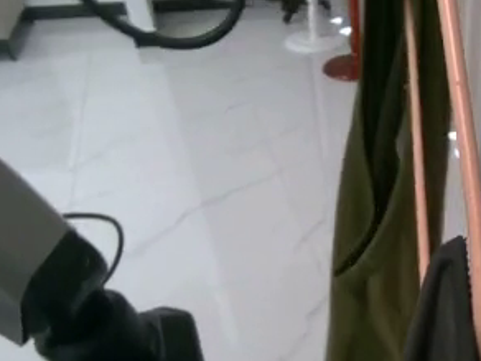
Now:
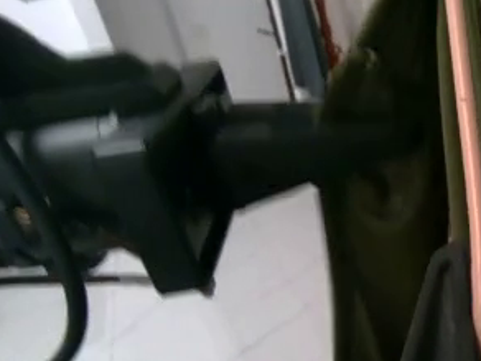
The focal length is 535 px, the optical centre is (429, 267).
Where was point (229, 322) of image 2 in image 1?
[198, 171]
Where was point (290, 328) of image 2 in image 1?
[259, 189]
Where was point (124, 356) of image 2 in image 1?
[85, 185]
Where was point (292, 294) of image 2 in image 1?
[266, 155]
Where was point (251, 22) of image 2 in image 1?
out of view
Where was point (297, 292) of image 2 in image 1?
[271, 155]
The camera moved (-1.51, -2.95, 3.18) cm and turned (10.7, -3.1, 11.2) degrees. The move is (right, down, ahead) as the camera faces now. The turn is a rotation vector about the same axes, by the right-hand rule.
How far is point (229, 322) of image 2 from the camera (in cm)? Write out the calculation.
Match in image 1: (198, 171)
Lens distortion: small
With the camera's turn undone = (198, 171) rotated by (-10.7, 3.1, -11.2) degrees = (229, 315)
Shift in y = 315 - 322 = -7 px, too small to triangulate
Estimated depth ≈ 220.7 cm
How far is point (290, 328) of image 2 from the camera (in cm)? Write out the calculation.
Match in image 1: (259, 189)
Lens distortion: small
With the camera's turn undone = (259, 189) rotated by (-10.7, 3.1, -11.2) degrees = (289, 320)
Shift in y = 320 - 328 = -8 px, too small to triangulate
Estimated depth ≈ 208.5 cm
